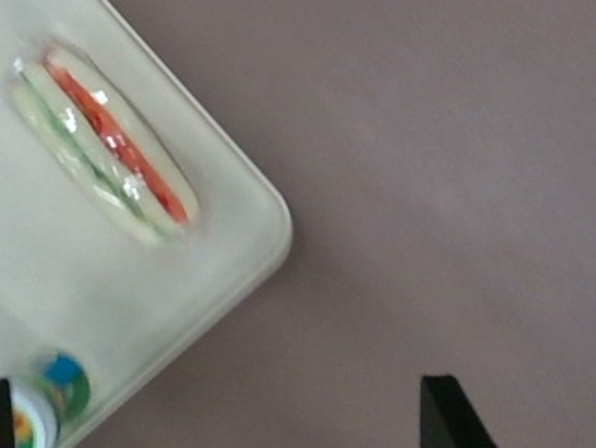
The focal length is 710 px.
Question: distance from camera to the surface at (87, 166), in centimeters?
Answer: The camera is 45.9 centimeters from the surface at (87, 166).

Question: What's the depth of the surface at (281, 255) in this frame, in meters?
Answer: Depth: 0.470 meters.

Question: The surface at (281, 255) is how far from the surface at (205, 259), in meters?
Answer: Roughly 0.050 meters.

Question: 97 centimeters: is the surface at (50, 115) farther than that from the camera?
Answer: no

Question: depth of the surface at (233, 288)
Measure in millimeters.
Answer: The surface at (233, 288) sits about 474 millimeters away.

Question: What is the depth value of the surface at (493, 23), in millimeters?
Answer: 450 millimeters, roughly.

